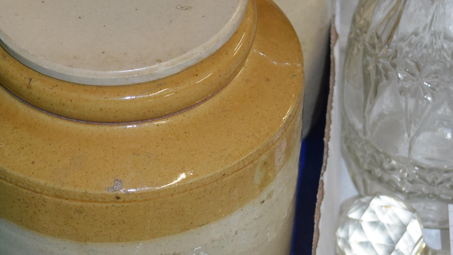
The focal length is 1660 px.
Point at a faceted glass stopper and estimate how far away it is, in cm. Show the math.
Location: (379, 236)
Edges: (338, 226), (423, 248)
Span in the image = sqrt((423 - 338)^2 + (248 - 226)^2) = 88 px
True span: about 5.6 cm
Depth = focal length * true span / span in the image = 1660 * 5.6 / 88 = 105.6 cm
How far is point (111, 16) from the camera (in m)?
0.908
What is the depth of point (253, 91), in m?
0.919
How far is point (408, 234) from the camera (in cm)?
103.8
